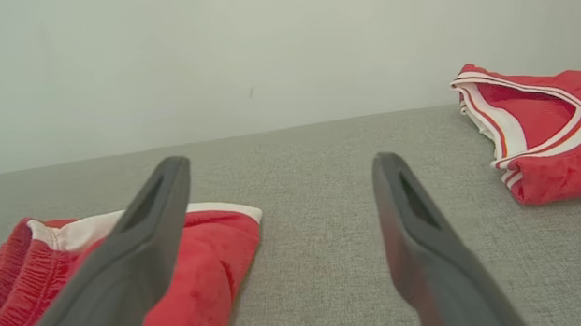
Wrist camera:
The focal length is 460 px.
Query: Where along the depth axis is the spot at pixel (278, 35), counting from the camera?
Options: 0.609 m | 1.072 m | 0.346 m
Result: 0.609 m
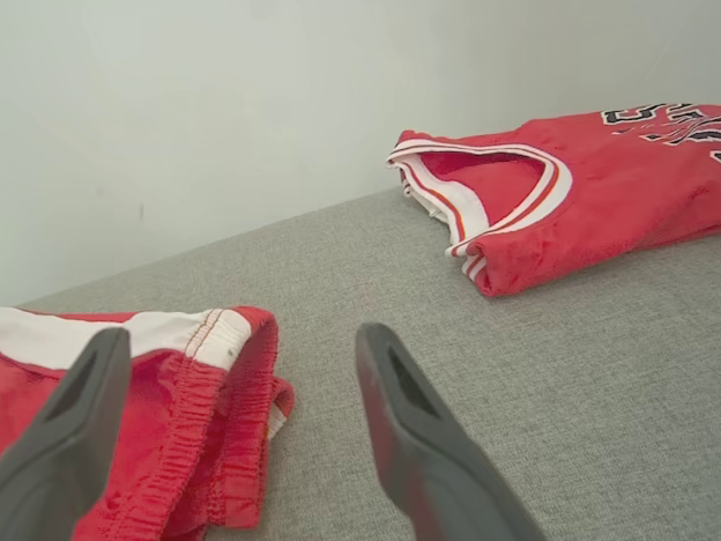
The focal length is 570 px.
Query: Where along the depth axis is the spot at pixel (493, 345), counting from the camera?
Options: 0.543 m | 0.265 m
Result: 0.265 m
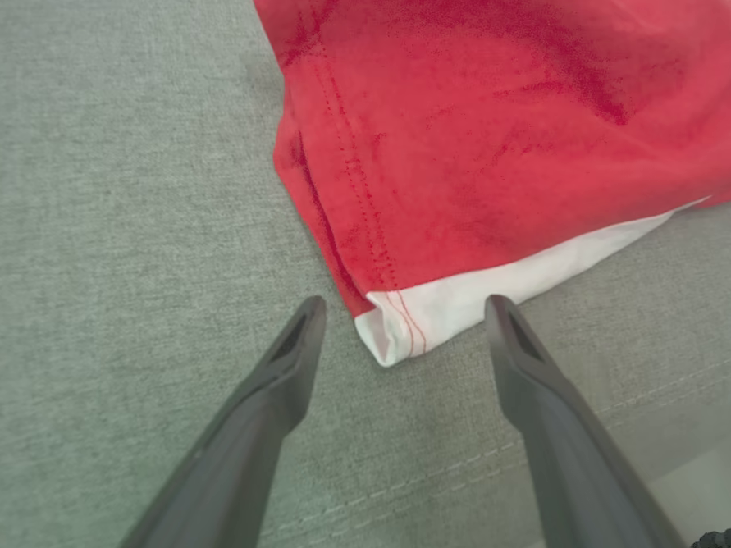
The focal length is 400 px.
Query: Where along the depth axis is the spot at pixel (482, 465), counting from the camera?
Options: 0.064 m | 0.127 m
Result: 0.127 m
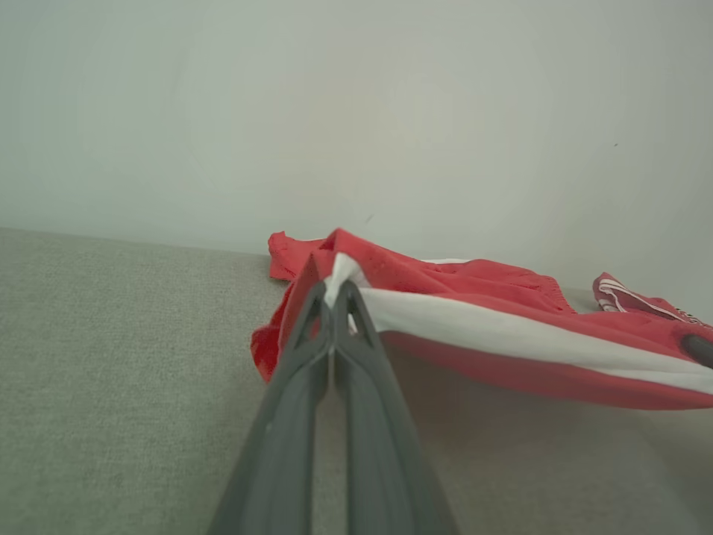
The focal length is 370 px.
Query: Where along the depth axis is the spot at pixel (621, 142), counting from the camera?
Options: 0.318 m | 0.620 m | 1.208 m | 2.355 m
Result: 0.620 m
